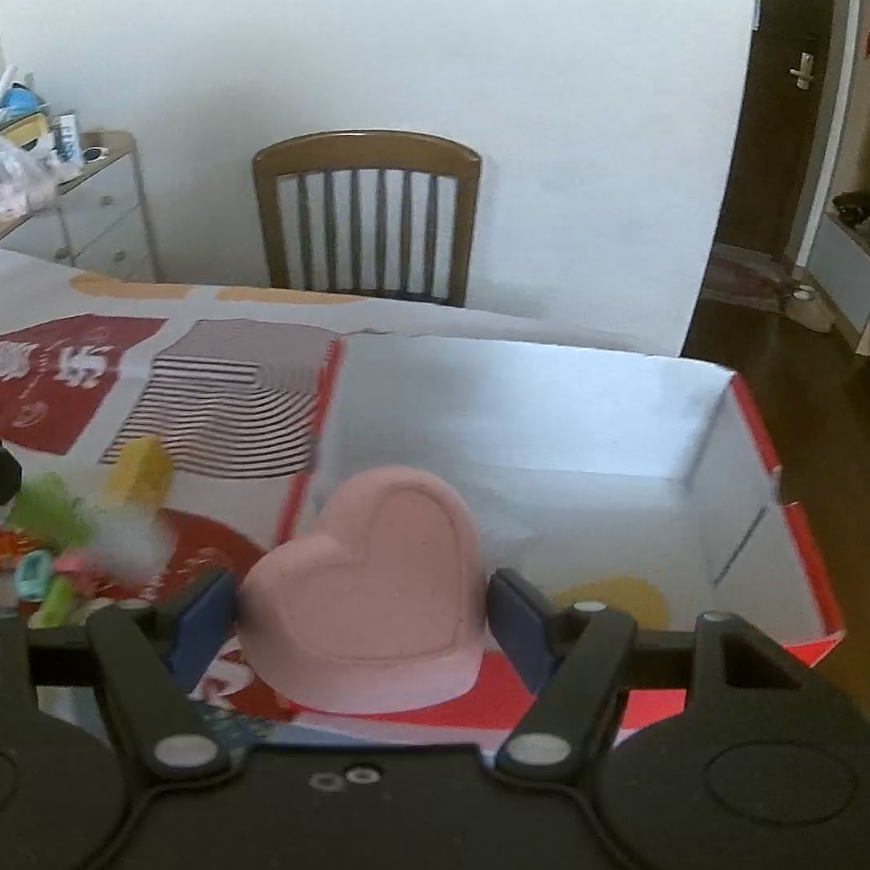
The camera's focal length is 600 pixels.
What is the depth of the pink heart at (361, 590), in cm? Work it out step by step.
True size ≈ 5.8 cm
Edge pixels: (361, 472), (361, 714)
Size in pixels = 714 - 472 = 242 px
Distance from the camera = focal length * true size / size in pixels = 600 * 5.8 / 242 = 14.4 cm
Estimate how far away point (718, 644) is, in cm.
7.3
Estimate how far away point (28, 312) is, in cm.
65.0
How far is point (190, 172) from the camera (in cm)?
121.9
